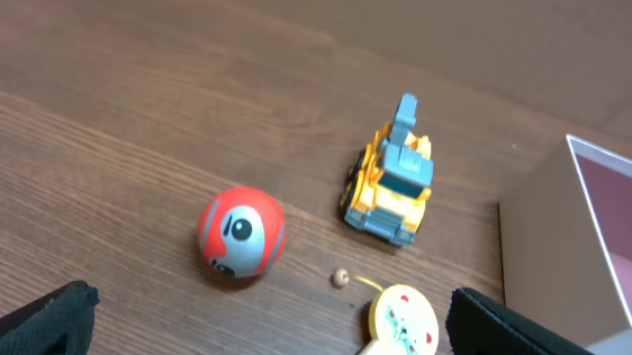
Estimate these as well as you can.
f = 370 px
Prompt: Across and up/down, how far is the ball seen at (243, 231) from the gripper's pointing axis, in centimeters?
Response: Shift 1.7 centimeters to the left and 5.5 centimeters down.

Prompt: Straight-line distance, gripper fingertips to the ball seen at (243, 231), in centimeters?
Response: About 12.2 centimeters straight-line.

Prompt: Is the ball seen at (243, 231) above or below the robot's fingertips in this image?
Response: In the image, the ball seen at (243, 231) is above the robot's fingertips.

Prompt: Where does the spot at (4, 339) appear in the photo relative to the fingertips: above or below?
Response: The spot at (4, 339) appears below the fingertips in the photo.

